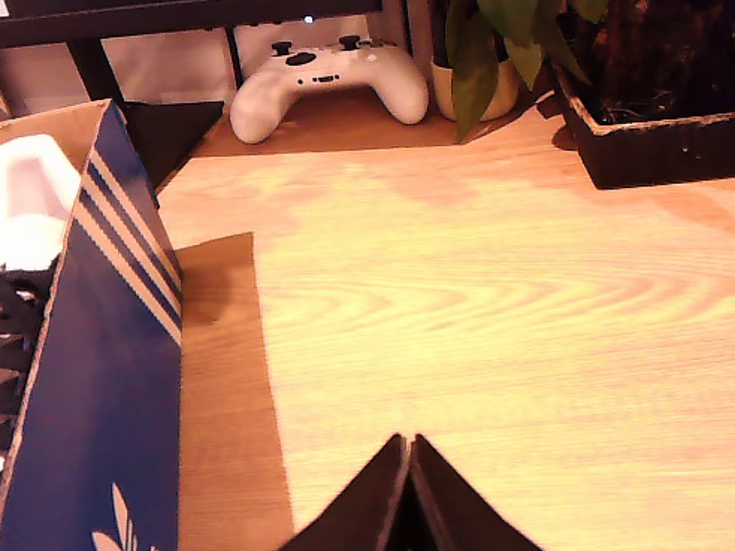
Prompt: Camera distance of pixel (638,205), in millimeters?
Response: 384mm

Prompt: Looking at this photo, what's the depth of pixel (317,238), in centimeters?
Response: 42.5cm

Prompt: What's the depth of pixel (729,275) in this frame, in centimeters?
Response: 32.3cm

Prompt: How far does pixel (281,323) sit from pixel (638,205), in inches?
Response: 8.3in

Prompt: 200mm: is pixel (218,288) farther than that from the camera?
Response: yes

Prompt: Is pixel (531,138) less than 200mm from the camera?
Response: no

